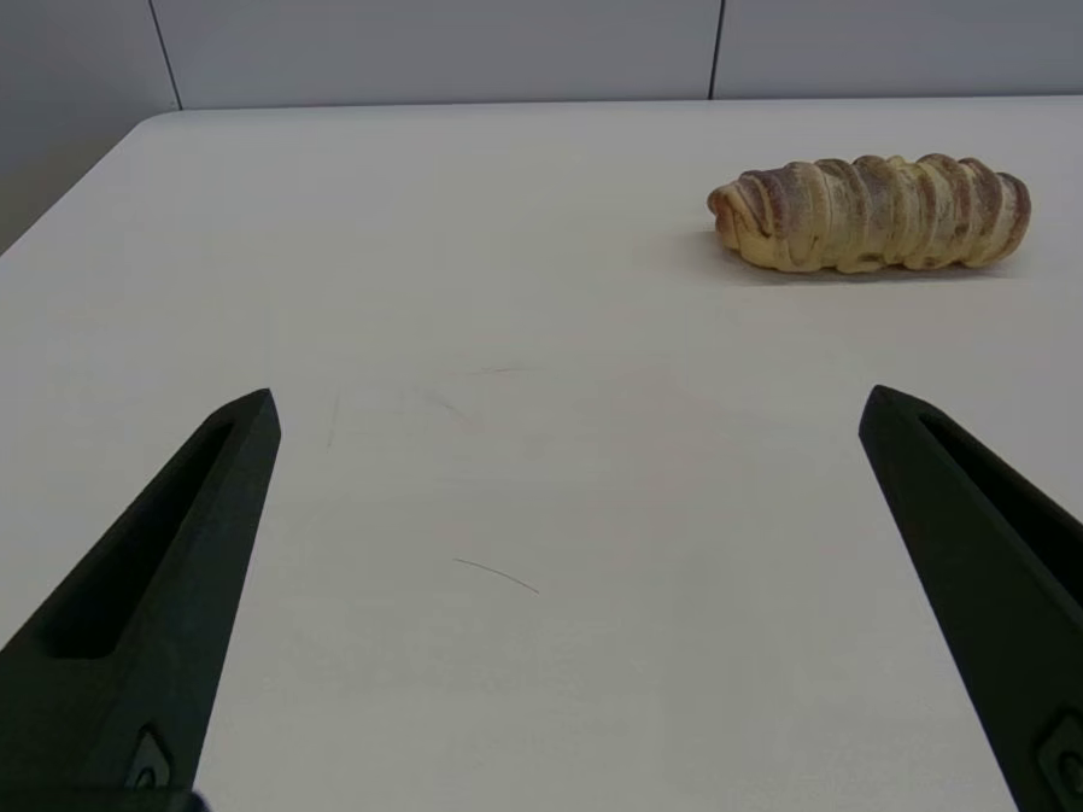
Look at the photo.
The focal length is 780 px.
How wide is the bread from the gripper's point of view? No need to be exact. Answer: 5 cm
Checking: how far is the bread from my camera right now? No need to be exact. Answer: 37 cm
What's the physical length of the bread? No need to be exact. Answer: 15 cm
